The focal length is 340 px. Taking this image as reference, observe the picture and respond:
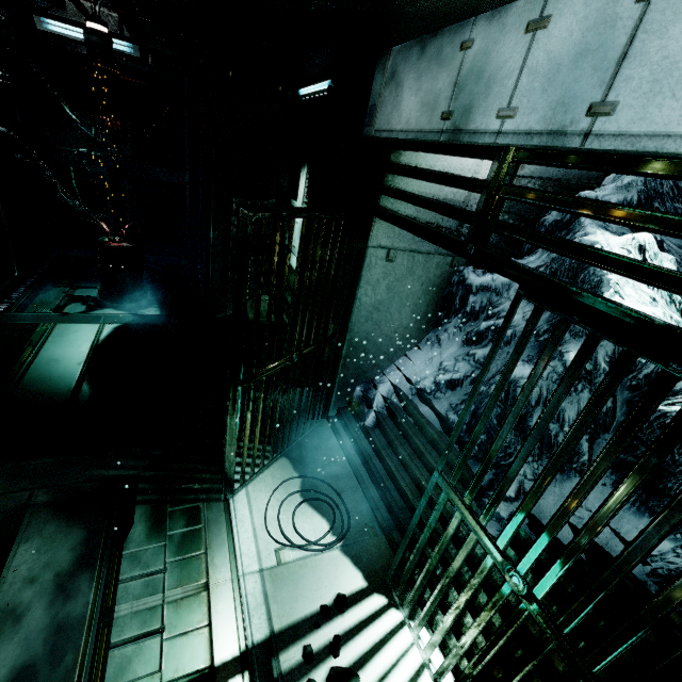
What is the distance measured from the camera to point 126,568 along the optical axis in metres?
2.93

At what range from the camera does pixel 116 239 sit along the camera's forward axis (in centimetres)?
708

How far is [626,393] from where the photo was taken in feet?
9.26

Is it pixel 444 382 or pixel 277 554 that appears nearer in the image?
pixel 277 554

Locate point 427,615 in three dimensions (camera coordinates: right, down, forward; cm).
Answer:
(68, 215, 268)

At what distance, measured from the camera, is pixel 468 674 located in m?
2.29

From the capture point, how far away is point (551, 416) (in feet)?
5.73

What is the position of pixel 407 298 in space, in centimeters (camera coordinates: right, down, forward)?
(89, -56, 457)

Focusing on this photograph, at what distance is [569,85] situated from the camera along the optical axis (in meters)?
1.55

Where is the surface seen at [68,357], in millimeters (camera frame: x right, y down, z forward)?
(-4139, 251, 5184)

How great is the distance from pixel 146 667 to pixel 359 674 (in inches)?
61.4

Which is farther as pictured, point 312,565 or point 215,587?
point 312,565

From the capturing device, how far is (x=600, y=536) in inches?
109

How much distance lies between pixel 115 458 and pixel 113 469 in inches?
6.0

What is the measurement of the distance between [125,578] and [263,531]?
46.7 inches

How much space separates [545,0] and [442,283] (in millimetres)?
3164

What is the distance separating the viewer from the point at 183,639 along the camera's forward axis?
2.60m

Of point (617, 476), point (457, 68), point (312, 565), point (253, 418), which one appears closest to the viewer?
point (457, 68)

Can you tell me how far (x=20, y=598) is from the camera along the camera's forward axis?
2.62 metres

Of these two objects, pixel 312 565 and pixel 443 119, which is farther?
pixel 312 565

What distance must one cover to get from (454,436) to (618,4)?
2.28 metres

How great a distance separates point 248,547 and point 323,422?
202cm

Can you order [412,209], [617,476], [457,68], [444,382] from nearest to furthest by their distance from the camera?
[457,68]
[617,476]
[412,209]
[444,382]
